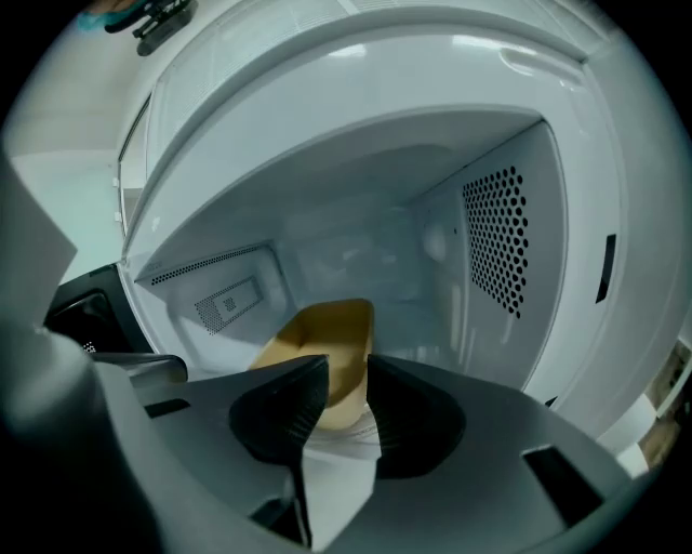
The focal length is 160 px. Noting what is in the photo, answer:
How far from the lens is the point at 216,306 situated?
0.212m

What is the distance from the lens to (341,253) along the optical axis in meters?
0.314

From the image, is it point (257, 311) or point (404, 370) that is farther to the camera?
point (257, 311)

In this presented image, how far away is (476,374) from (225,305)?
12.64 inches

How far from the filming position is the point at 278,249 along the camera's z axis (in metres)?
0.335

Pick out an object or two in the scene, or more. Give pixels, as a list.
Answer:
- yellow container (324, 334)

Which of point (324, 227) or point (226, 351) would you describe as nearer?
point (226, 351)

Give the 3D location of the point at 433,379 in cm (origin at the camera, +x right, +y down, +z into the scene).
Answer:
(4.0, 4.7, 6.1)

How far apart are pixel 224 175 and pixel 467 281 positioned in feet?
0.434

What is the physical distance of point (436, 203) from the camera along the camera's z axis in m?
0.123

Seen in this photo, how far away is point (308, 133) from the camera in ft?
0.091

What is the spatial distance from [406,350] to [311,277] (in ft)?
0.767

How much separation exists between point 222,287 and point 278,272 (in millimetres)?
132

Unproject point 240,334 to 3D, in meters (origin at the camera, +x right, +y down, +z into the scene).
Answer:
(-0.179, 0.101, 0.244)

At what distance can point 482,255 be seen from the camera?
7.1 cm

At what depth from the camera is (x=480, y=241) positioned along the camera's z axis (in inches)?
2.72

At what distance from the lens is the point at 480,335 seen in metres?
0.079
